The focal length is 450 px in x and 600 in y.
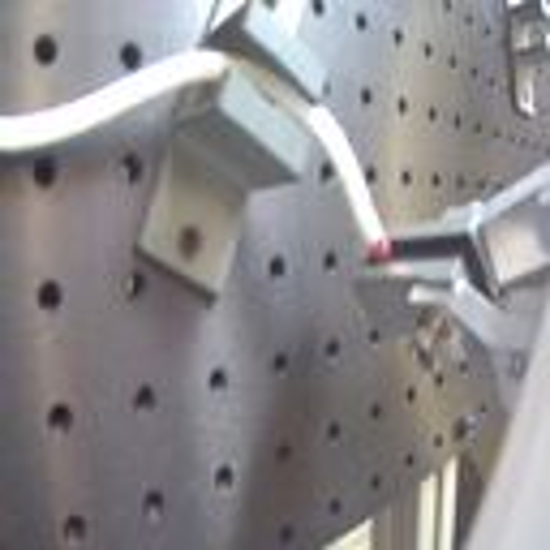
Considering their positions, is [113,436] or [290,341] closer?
[113,436]

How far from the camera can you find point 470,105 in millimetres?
237

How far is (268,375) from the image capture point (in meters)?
0.152

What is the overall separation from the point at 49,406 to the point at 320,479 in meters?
0.103

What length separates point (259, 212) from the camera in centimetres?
14.9

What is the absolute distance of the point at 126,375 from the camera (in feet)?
0.399

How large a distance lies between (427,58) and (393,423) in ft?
0.445

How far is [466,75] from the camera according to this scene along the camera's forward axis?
0.768 feet

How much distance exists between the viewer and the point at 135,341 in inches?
4.86

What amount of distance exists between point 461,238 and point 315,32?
8.9 cm

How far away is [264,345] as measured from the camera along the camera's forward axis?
15.1cm

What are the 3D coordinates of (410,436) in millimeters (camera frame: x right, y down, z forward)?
(62, 56, 204)

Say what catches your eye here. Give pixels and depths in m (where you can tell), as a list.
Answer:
- cable (109, 96)
- metal bracket (204, 174): 0.132 m

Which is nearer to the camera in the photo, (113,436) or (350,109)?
(113,436)

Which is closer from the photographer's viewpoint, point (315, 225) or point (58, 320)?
point (58, 320)

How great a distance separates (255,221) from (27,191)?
72mm

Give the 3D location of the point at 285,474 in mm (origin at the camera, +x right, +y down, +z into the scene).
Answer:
(2, 53, 158)

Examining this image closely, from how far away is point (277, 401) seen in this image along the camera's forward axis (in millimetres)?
155
